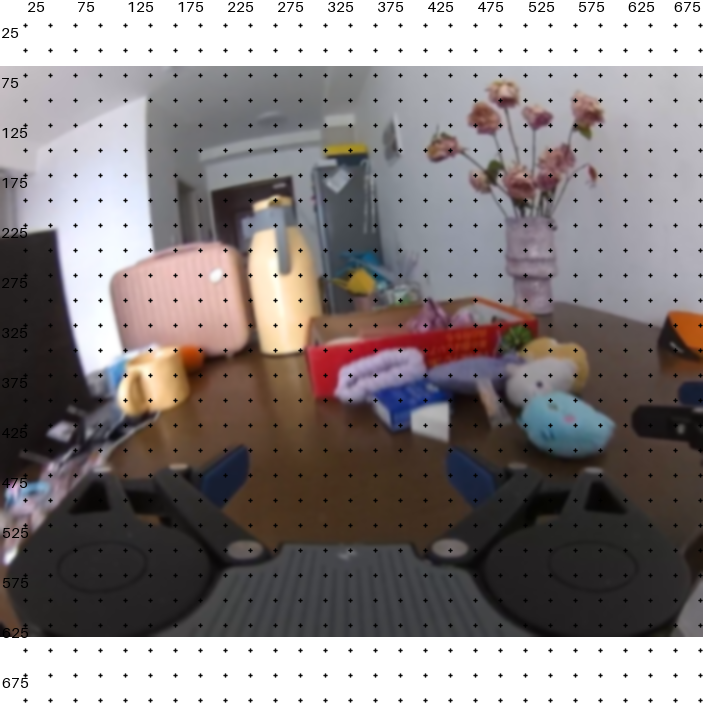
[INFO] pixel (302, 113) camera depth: 3365mm
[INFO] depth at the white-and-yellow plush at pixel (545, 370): 339mm
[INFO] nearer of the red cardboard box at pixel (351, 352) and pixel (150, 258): The red cardboard box at pixel (351, 352)
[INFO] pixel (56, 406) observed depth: 398mm
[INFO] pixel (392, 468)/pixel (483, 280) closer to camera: Pixel (392, 468)
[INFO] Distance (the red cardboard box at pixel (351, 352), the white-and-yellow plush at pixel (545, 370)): 236mm
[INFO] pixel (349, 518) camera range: 236mm
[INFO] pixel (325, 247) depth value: 3286mm
